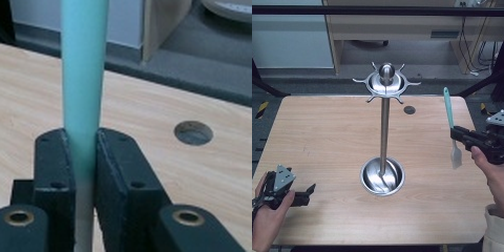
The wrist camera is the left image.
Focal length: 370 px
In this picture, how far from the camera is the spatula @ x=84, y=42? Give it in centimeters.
Approximately 8.5 centimeters.
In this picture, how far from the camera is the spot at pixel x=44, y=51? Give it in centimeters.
Approximately 180.0 centimeters.
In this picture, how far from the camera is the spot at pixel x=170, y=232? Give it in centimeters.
Approximately 6.7 centimeters.
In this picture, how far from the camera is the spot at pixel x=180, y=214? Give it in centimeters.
Approximately 7.4 centimeters.
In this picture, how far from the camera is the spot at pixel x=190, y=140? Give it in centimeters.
Approximately 51.6 centimeters.
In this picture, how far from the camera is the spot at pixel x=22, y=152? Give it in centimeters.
Approximately 48.5 centimeters.
